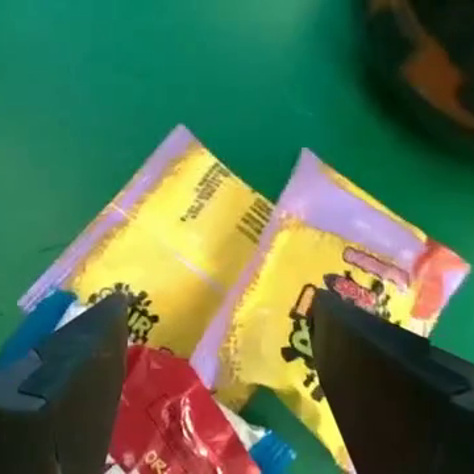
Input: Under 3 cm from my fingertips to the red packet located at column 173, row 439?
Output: no
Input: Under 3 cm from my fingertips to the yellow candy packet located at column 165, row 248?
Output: no
